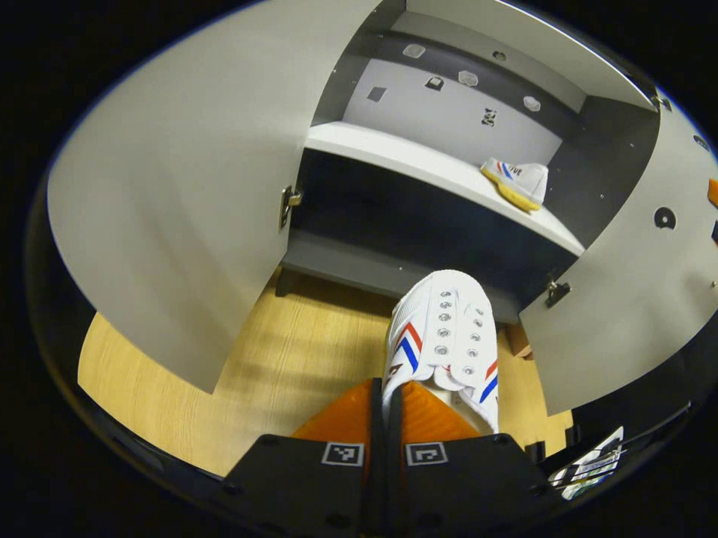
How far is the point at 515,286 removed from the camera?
1.273 ft

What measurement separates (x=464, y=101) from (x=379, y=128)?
0.644ft

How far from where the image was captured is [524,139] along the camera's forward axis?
36.0 centimetres

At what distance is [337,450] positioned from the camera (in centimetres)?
4.8

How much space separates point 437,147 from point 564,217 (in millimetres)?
309

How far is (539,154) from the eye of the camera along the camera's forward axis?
0.37m

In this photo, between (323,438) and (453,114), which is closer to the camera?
(323,438)

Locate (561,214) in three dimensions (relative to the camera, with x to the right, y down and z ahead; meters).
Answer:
(0.382, -0.123, 0.326)

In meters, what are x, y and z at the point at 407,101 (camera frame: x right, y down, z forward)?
(0.087, -0.387, 0.366)

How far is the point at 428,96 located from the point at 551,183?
1.102ft

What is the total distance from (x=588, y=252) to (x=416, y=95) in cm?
45.5

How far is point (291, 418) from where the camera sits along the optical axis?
0.21 metres

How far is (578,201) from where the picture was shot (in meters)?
0.28

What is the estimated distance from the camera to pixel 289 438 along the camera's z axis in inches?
2.07

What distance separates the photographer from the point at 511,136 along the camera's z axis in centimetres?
36.6

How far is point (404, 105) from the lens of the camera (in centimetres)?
37.4

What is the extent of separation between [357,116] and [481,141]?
27.1 centimetres

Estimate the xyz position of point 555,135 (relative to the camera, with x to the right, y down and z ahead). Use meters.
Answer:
(0.436, -0.359, 0.322)

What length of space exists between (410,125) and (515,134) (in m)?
0.24
